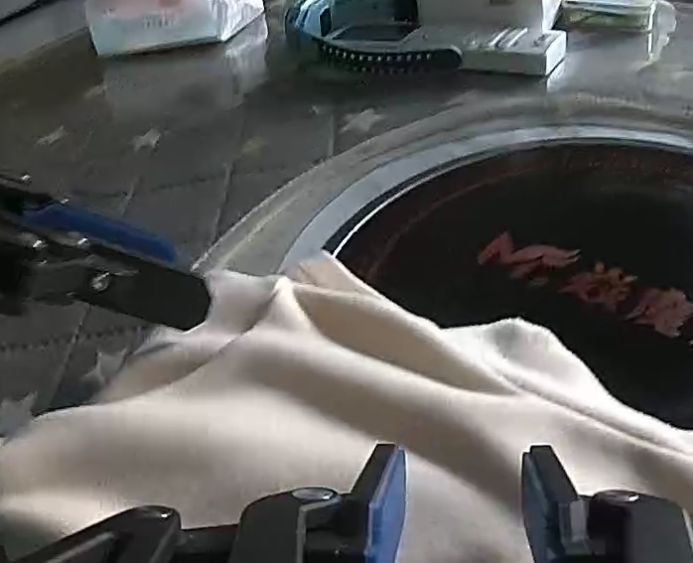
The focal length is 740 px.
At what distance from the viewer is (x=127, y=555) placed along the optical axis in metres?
0.08

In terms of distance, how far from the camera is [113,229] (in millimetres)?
243

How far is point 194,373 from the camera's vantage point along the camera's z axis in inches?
8.92

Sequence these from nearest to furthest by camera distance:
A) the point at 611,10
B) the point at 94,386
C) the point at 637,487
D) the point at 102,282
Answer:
the point at 637,487, the point at 102,282, the point at 94,386, the point at 611,10

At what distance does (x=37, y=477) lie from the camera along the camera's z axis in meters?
0.18

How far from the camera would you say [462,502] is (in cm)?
17.0

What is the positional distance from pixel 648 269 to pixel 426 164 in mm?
130

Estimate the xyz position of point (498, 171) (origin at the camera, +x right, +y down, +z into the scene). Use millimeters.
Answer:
(73, -54, 350)

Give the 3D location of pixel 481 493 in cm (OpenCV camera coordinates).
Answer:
(3.1, 5.1, 17.0)

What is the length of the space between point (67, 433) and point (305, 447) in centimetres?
7.5

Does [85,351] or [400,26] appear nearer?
[85,351]

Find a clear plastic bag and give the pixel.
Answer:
(173, 3)

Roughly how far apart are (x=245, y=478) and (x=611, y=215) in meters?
0.21

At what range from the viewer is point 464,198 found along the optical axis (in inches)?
13.21

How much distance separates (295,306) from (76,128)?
30.5 centimetres

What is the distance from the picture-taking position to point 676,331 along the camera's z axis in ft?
0.81

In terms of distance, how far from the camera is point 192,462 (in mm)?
185

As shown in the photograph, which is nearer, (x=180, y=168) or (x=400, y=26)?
(x=180, y=168)
